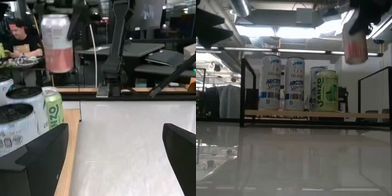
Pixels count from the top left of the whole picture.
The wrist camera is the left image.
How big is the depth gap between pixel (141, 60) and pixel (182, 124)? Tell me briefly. It's 52.2 centimetres deeper.
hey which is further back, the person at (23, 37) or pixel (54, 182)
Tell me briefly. That would be the person at (23, 37).
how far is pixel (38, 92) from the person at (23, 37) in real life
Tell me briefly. My estimate is 229.9 centimetres.
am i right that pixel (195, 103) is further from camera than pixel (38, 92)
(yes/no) yes
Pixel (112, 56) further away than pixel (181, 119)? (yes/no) yes
